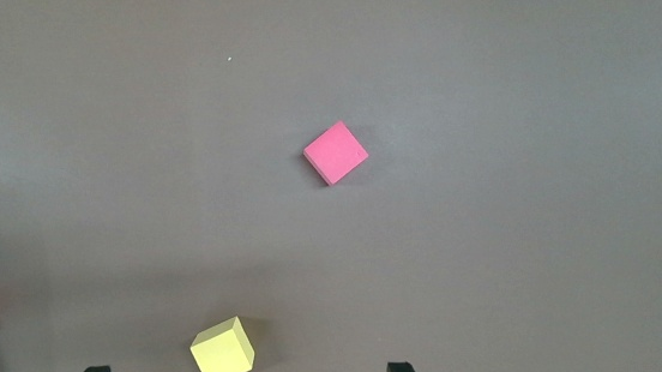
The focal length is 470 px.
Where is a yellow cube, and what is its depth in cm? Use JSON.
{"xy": [223, 352], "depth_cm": 60.0}
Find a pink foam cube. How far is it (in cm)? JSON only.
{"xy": [335, 153], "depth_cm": 59.1}
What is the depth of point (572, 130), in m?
0.635
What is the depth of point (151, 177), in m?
0.657
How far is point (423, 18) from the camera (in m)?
0.638
